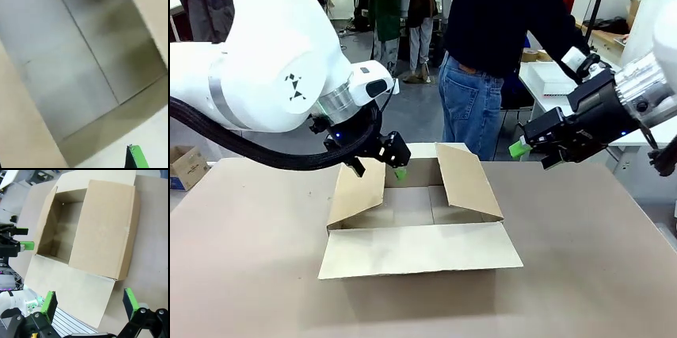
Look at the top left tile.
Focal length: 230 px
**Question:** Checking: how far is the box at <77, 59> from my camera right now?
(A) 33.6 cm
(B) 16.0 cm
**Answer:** (A) 33.6 cm

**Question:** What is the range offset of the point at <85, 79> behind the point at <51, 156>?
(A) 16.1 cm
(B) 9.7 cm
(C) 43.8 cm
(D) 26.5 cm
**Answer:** (A) 16.1 cm

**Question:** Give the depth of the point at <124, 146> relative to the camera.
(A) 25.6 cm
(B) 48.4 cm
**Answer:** (A) 25.6 cm

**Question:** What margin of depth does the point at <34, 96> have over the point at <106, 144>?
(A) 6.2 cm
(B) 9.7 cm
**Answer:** (A) 6.2 cm

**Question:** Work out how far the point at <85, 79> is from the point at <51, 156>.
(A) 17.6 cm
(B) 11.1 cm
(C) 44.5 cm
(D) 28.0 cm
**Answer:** (A) 17.6 cm

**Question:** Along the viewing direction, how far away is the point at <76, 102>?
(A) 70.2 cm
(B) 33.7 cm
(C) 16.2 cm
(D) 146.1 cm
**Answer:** (B) 33.7 cm

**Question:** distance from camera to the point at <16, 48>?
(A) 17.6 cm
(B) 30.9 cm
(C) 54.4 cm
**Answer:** (B) 30.9 cm

